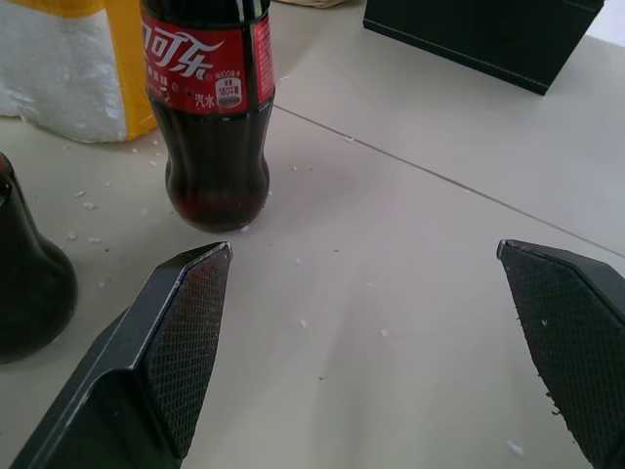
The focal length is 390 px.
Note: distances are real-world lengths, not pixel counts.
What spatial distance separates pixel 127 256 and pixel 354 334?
12.9 cm

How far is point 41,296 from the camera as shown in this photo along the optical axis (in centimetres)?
15.6

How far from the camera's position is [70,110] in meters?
0.213

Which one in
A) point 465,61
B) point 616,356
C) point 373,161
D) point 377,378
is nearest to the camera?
point 616,356

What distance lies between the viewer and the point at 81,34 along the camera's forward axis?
0.181 meters

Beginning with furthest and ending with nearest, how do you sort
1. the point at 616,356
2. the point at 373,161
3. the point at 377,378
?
the point at 373,161
the point at 377,378
the point at 616,356

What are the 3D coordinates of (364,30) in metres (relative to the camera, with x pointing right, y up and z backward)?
(0.065, 0.230, -0.433)

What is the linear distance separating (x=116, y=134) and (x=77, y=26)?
65 mm

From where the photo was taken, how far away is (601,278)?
70 mm

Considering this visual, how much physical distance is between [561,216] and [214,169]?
25.3cm

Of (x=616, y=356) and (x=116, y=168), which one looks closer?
(x=616, y=356)

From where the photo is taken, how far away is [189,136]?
0.169 m

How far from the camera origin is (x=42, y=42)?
0.184 meters

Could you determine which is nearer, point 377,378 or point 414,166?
point 377,378

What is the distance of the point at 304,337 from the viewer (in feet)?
0.634

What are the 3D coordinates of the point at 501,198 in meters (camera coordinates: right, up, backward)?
(0.144, 0.026, -0.285)

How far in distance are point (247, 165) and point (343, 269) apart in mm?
81

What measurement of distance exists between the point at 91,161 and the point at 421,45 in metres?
0.342

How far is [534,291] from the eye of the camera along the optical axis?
85 mm

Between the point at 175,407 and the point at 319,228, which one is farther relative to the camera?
the point at 319,228

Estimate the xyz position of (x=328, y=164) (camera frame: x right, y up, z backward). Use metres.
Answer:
(0.015, 0.050, -0.280)

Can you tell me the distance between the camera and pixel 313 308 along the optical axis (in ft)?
0.670

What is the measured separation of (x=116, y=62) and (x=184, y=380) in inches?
7.74
